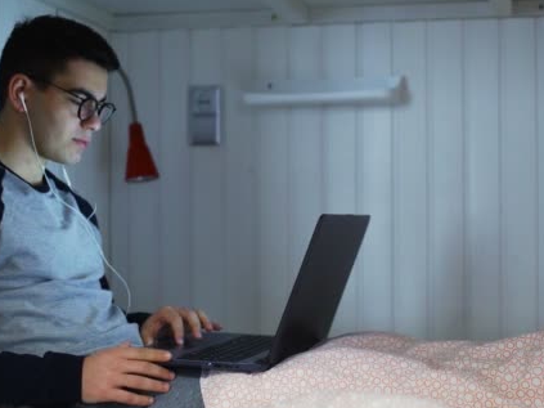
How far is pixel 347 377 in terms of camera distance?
4.20ft

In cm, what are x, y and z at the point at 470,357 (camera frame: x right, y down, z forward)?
(32, 25, 145)

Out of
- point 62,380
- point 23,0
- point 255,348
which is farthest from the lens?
point 23,0

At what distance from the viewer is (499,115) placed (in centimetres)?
213

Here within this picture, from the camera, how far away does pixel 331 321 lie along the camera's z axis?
5.77 ft

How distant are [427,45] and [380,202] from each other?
39cm

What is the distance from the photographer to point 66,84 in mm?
1540

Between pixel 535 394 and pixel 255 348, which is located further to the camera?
pixel 255 348

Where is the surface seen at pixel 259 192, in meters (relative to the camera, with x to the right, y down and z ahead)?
(-0.03, -0.03, 2.24)

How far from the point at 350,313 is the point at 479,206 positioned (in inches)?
15.8

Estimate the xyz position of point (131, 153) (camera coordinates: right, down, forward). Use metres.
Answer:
(-0.34, -0.12, 2.17)

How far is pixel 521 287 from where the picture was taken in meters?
2.12

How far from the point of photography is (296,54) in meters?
2.21

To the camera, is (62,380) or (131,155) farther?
(131,155)

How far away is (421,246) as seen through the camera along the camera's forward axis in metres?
2.16

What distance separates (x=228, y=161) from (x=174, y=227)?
0.72 ft

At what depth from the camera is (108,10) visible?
226cm

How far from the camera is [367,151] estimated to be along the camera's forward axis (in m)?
2.19

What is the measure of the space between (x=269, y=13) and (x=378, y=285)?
2.36 ft

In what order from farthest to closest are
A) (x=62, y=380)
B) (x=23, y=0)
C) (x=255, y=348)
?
(x=23, y=0) → (x=255, y=348) → (x=62, y=380)

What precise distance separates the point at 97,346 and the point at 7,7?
0.78m

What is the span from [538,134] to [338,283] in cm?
73

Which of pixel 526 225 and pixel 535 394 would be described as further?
pixel 526 225
